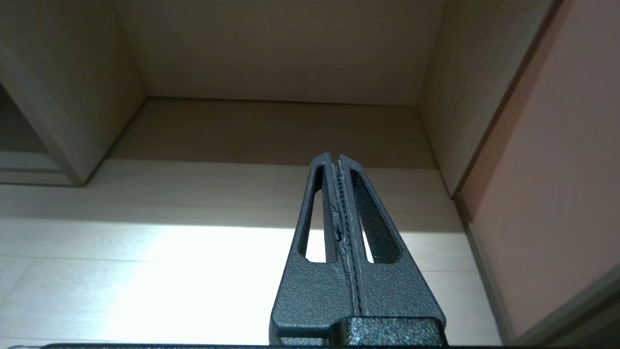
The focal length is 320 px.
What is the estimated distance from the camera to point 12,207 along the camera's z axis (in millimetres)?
943

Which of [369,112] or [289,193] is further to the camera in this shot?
[369,112]

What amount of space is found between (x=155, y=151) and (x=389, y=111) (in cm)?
91.3

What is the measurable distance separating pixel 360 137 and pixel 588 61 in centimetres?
72.9

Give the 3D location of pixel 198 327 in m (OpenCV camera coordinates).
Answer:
(-0.254, 0.348, 0.724)

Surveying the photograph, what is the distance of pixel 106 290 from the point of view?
77.7cm

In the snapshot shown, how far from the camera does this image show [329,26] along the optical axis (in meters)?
1.144

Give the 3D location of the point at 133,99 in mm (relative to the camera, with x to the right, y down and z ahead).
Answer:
(-689, -292, 1246)

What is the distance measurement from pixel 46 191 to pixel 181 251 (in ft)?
1.691

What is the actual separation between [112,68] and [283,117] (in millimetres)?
621

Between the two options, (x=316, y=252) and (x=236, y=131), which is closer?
(x=316, y=252)

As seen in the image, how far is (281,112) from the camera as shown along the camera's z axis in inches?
51.22

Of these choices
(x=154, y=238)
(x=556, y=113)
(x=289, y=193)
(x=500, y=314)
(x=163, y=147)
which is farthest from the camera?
(x=163, y=147)

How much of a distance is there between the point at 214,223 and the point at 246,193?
13.6 cm

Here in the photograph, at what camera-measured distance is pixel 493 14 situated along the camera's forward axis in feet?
2.602

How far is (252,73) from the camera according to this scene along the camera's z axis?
4.166ft

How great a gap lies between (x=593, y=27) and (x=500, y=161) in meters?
0.326

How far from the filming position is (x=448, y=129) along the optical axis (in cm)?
103.3

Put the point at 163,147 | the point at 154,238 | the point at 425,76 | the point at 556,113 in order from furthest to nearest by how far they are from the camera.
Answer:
the point at 425,76 > the point at 163,147 > the point at 154,238 > the point at 556,113

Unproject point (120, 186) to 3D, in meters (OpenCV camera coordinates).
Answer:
(-0.602, 0.037, 1.012)

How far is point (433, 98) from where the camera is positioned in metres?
1.167

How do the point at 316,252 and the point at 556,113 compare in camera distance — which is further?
the point at 316,252

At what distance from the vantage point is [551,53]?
0.616 metres
